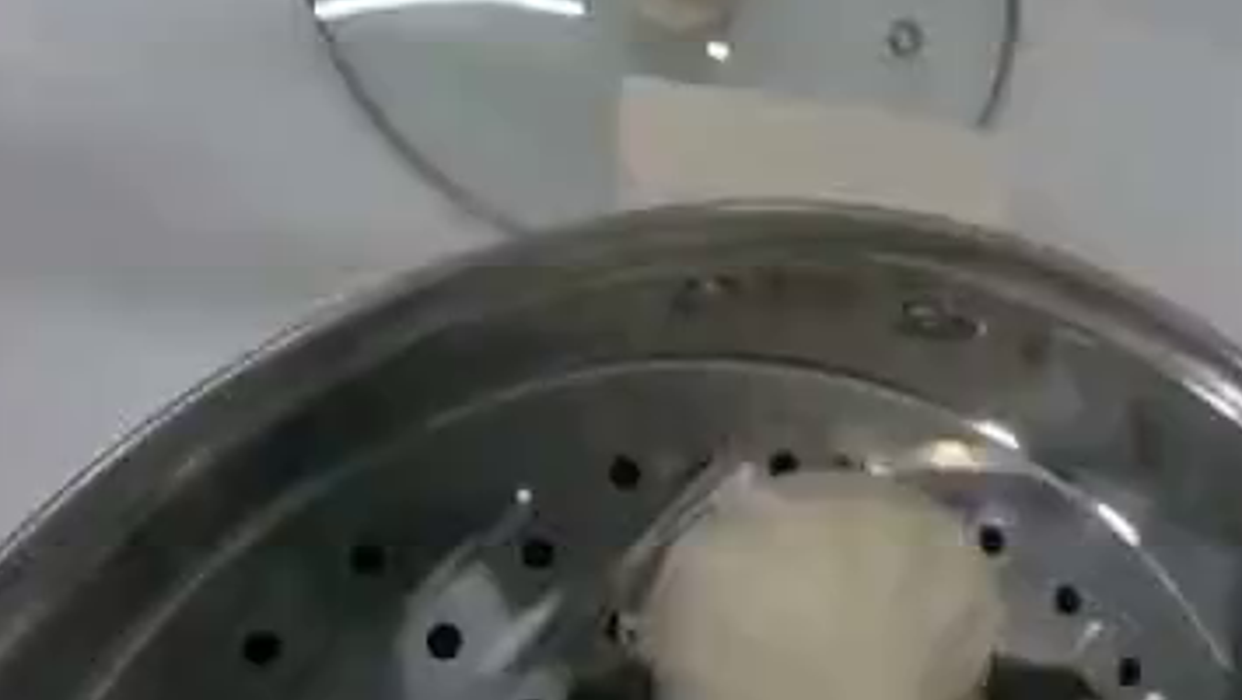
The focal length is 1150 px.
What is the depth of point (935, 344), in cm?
21.0
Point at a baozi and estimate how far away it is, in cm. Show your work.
Location: (813, 638)
Edge pixels: (638, 635), (998, 635)
Span in the image = 998 − 638 = 360 px
Real span ≈ 6.4 cm
Distance = focal length × real span ÷ span in the image = 1150 × 6.4 ÷ 360 = 20.4 cm
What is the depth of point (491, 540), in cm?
22.9
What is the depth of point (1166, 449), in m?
0.22
